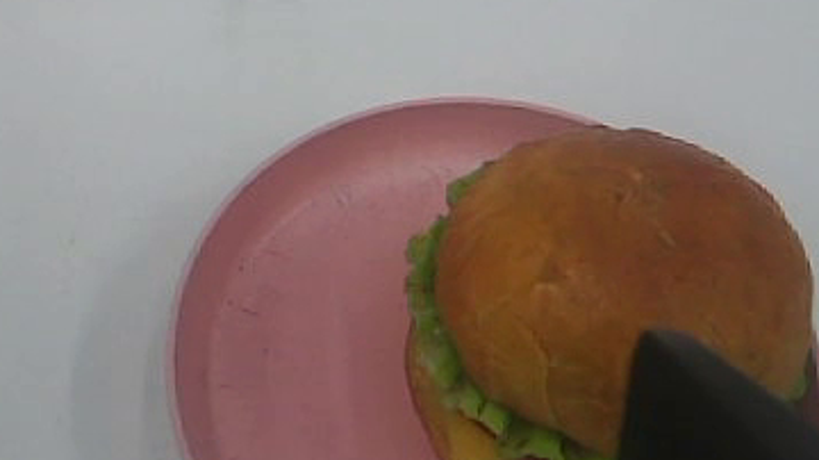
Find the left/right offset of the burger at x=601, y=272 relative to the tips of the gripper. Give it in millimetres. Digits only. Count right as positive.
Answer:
82
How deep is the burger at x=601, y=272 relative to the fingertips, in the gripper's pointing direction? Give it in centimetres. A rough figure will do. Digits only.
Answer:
16
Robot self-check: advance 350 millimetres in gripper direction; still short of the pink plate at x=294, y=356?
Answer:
no
